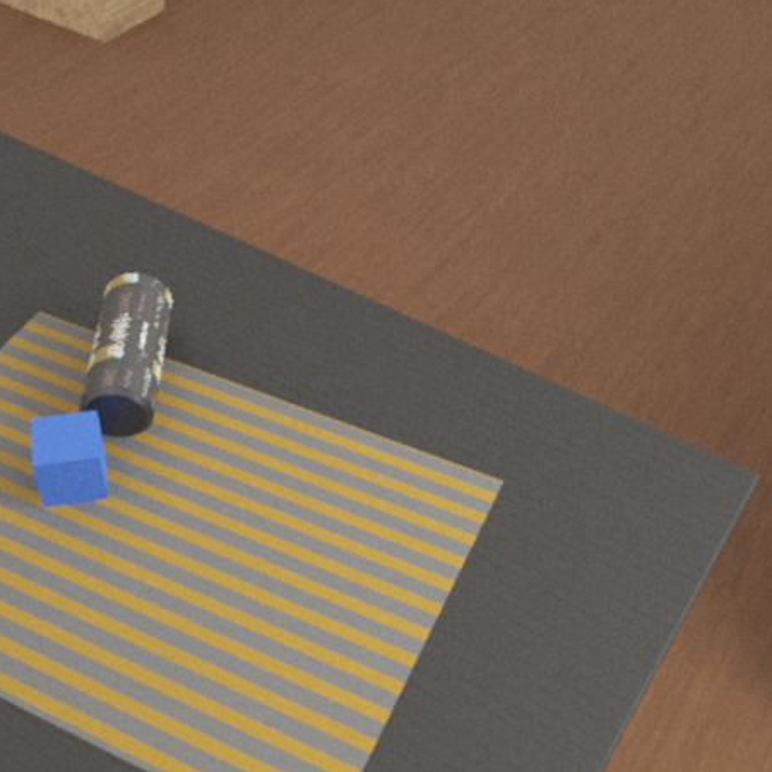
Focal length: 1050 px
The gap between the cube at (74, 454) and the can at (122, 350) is 0.4 inches.
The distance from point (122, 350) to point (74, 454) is 3.8 inches.
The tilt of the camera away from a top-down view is 45 deg.
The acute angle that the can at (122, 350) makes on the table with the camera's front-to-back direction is 5 deg.
